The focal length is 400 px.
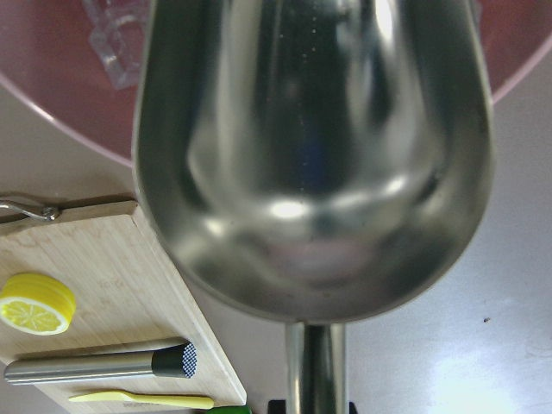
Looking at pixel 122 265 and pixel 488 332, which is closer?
pixel 122 265

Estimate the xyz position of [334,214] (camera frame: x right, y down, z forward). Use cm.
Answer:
(1.8, 0.3, 12.6)

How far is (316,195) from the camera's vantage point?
0.414ft

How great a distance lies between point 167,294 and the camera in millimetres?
344

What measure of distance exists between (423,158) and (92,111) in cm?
12.3

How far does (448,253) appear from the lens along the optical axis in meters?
0.138

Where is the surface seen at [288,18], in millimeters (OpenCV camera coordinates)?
(4, -58, 123)

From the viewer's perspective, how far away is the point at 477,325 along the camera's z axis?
0.395 m

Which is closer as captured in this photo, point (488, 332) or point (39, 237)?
point (39, 237)

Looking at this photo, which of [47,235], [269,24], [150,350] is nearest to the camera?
[269,24]

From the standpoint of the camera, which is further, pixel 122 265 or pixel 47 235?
pixel 122 265

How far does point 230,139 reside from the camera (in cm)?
12.6

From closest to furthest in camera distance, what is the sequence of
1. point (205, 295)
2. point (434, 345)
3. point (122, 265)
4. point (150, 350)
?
1. point (122, 265)
2. point (205, 295)
3. point (150, 350)
4. point (434, 345)

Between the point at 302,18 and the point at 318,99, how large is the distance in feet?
0.082

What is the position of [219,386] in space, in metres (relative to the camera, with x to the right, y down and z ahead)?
(-0.066, 0.209, 0.460)

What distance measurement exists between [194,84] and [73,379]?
391 mm

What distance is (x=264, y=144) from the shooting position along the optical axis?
0.411 feet

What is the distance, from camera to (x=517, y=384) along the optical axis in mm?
477

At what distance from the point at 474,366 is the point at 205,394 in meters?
0.312

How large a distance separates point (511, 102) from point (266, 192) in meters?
0.190

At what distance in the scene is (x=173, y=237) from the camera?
0.127 meters

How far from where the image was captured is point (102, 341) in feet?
1.301

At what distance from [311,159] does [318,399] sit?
6.9 centimetres
